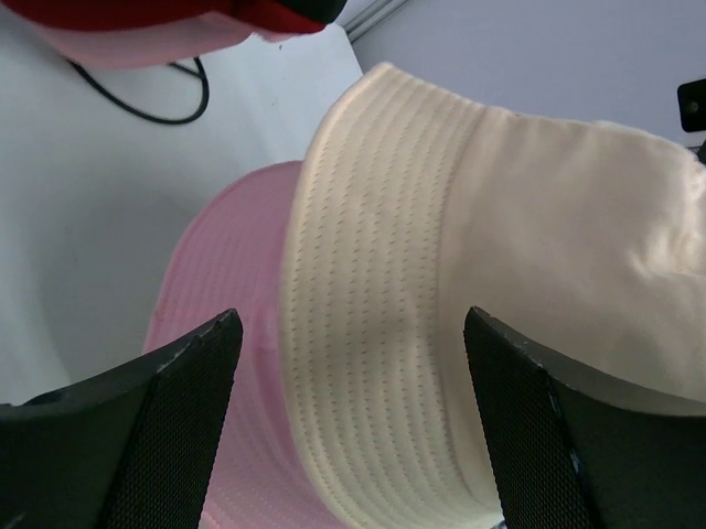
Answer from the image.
(1) If the image were mirrored left-to-right, which side would the pink hat at column 182, row 39 be on relative to the beige hat at column 442, row 204, left or right?
Solution: Right.
(2) A shout from the camera bounces off each object. Which of the beige hat at column 442, row 204 or the pink hat at column 182, row 39 sends its echo back quicker?
Solution: The beige hat.
(3) If the beige hat at column 442, row 204 and the pink hat at column 182, row 39 swapped places, on which side of the beige hat at column 442, row 204 would the pink hat at column 182, row 39 then be in the image, left or right?
Solution: Right.
